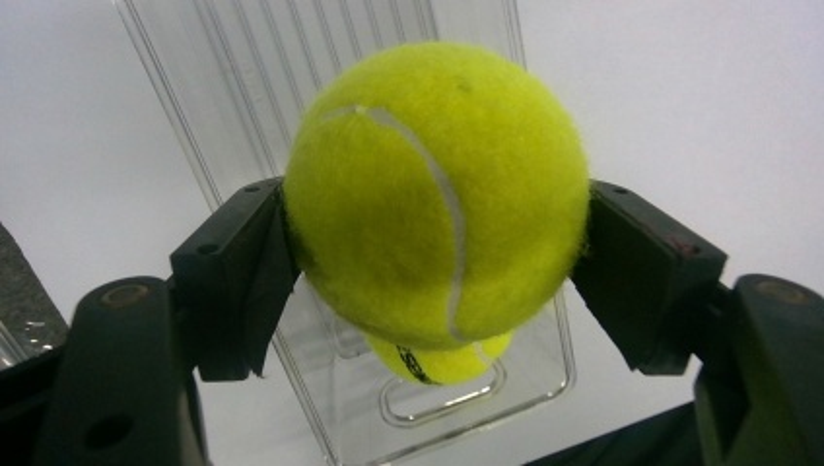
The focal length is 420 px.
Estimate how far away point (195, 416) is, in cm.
6.0
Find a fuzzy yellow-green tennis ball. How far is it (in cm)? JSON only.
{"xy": [436, 185], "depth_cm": 7.9}
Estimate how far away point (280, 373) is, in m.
0.217
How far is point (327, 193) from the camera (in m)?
0.088
